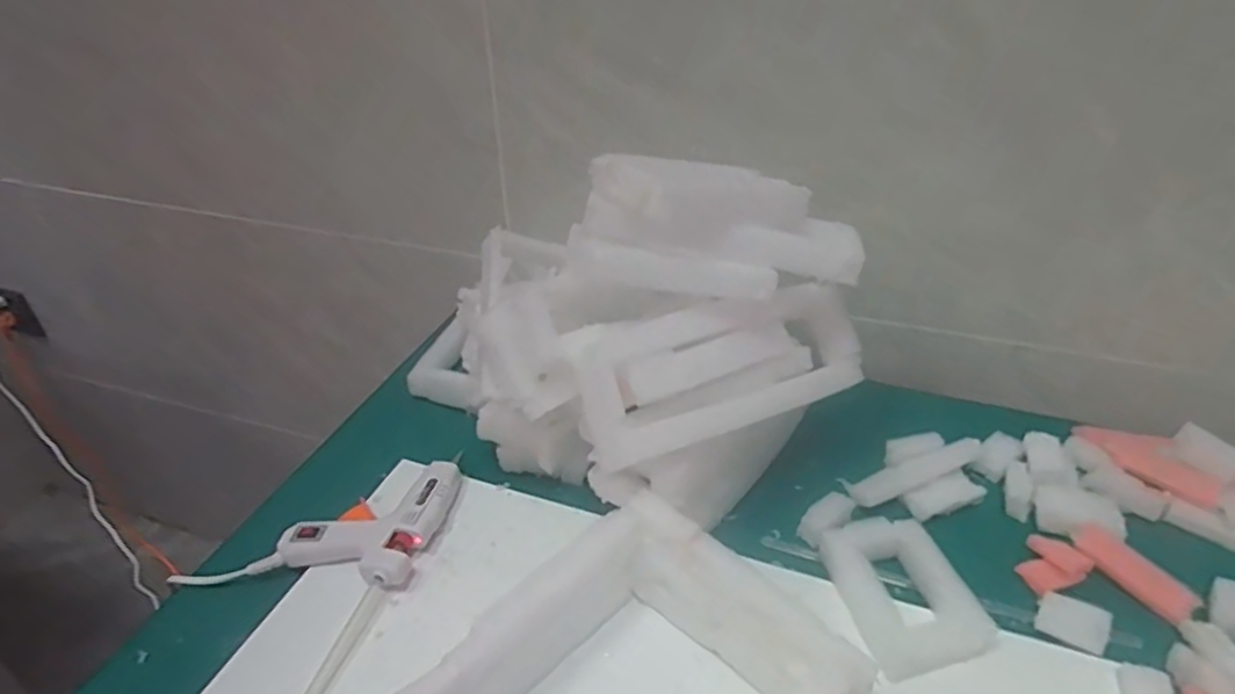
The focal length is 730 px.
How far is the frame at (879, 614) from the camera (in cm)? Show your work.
Edge pixels: (866, 519), (945, 666)
True span ≈ 12.3 cm
Span in the image = √((945 - 866)² + (666 - 519)²) = 167 px
Depth = focal length × true span / span in the image = 730 × 12.3 / 167 = 53.8 cm
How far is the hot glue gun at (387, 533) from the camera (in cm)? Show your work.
Edge pixels: (272, 557), (461, 472)
True span ≈ 17.0 cm
Span in the image = √((461 - 272)² + (557 - 472)²) = 207 px
Depth = focal length × true span / span in the image = 730 × 17.0 / 207 = 60.0 cm
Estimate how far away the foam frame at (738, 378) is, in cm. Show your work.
Edge pixels: (583, 410), (848, 318)
True span ≈ 21.3 cm
Span in the image = √((848 - 583)² + (410 - 318)²) = 281 px
Depth = focal length × true span / span in the image = 730 × 21.3 / 281 = 55.3 cm
